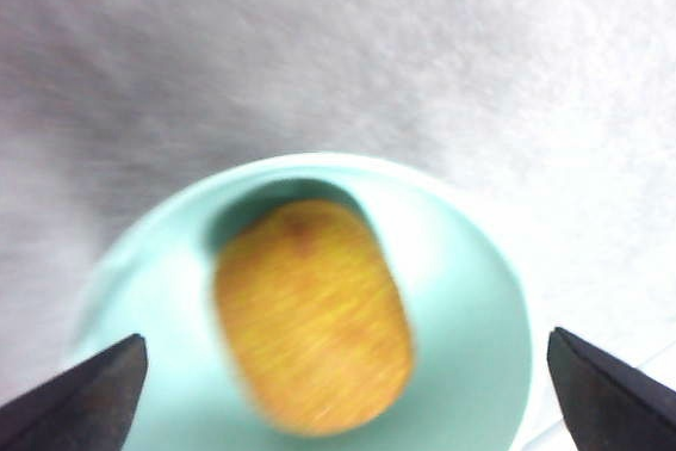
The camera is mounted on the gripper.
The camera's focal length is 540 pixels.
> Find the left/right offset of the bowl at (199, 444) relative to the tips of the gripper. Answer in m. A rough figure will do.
left: 0.05
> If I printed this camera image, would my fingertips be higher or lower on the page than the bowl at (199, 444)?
higher
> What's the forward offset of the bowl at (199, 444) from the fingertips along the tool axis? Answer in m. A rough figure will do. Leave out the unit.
0.03
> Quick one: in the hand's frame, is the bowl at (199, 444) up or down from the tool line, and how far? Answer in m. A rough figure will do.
down: 0.06
